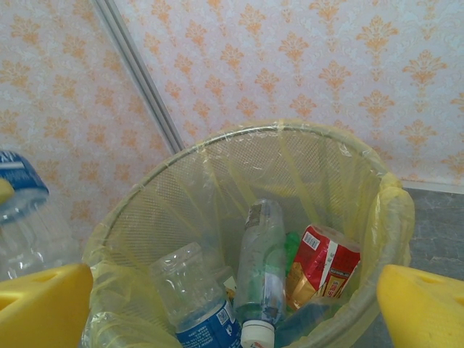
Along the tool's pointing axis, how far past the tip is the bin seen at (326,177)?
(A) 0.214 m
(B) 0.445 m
(A)
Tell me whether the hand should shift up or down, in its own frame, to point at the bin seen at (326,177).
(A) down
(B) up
(A)
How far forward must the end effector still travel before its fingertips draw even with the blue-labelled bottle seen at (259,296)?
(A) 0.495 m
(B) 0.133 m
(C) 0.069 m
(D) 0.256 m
(B)
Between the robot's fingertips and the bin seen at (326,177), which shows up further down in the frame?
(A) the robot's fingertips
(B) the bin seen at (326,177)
(A)
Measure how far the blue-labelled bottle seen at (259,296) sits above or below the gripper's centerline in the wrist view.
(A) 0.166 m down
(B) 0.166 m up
(A)
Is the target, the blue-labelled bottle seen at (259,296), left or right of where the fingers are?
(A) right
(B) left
(A)
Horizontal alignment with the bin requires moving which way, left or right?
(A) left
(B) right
(B)
